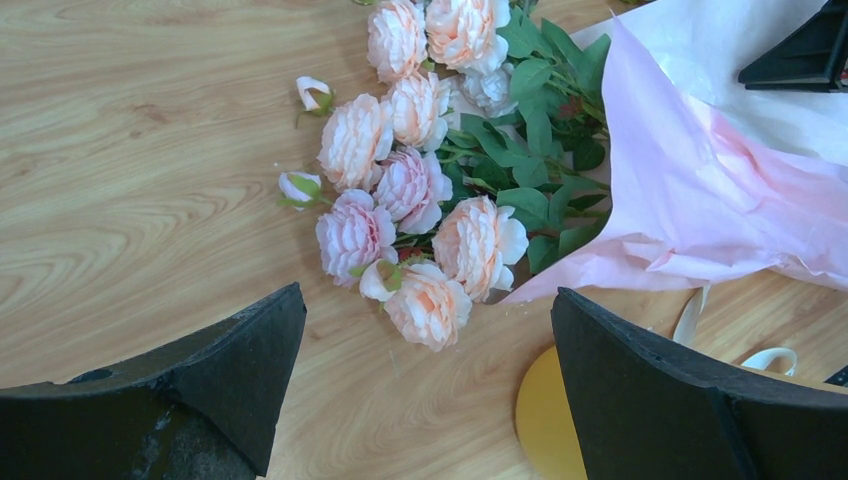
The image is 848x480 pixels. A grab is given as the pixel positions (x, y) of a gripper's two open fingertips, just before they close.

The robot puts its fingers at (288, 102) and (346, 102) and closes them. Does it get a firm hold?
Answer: No

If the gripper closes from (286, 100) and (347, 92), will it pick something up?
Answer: Yes

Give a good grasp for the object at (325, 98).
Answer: [[298, 116], [332, 79]]

